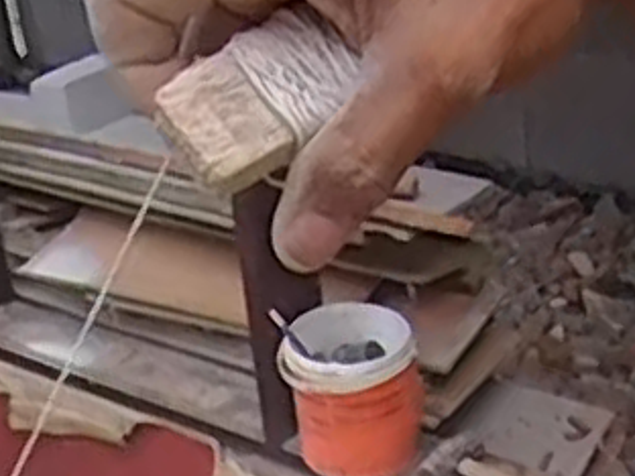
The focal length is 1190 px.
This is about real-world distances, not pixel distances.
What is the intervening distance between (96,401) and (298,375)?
0.489 m

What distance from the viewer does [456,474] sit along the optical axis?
1.622 metres

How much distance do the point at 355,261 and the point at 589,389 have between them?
1.207 meters

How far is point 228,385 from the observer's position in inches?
75.96

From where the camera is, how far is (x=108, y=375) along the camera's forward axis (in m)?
1.964

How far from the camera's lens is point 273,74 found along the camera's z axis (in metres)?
0.282

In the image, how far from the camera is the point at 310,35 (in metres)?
0.286

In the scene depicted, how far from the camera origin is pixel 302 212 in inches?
11.03

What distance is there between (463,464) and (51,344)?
0.864 meters

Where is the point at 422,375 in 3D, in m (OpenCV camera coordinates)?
(0.158, 0.207, 1.772)

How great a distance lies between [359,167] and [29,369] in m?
1.975

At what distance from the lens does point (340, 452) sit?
1.675m

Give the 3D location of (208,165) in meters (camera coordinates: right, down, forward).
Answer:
(-0.024, -0.016, 0.269)

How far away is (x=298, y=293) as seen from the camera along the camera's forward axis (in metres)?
1.737

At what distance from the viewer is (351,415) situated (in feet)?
5.291

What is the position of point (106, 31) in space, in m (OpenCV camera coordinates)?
(-0.048, -0.047, 0.279)

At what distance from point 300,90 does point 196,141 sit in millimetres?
28

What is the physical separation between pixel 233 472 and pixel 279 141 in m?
1.667
